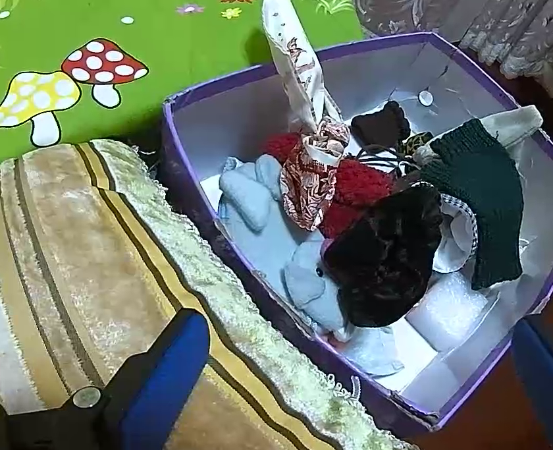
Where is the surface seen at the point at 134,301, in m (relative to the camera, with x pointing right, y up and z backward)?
(-0.044, -0.023, -0.118)

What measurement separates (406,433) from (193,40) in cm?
29.0

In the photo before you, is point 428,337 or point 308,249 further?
point 428,337

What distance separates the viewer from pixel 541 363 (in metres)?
0.076

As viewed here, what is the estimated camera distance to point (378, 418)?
0.596 ft

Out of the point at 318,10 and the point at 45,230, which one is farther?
the point at 318,10

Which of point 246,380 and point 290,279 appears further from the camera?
point 290,279

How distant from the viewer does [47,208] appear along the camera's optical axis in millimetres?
135

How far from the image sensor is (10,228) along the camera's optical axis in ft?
0.399

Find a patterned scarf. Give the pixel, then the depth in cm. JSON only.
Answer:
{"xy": [301, 76], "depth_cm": 26.4}

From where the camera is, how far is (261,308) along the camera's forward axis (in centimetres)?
18.7

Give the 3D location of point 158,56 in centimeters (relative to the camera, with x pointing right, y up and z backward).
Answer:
(-8.8, 11.5, -26.2)

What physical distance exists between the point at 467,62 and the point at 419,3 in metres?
0.813

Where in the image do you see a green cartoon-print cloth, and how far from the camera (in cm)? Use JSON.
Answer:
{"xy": [37, 10], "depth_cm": 26.2}

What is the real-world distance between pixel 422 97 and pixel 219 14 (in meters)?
0.244

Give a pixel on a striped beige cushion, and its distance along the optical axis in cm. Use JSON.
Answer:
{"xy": [57, 286], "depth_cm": 11.0}

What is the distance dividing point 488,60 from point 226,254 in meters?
1.759

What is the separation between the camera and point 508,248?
0.993ft

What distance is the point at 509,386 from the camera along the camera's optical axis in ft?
2.710

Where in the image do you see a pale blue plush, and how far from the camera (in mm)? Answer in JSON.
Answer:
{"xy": [261, 207], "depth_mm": 238}

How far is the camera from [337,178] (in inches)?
10.58
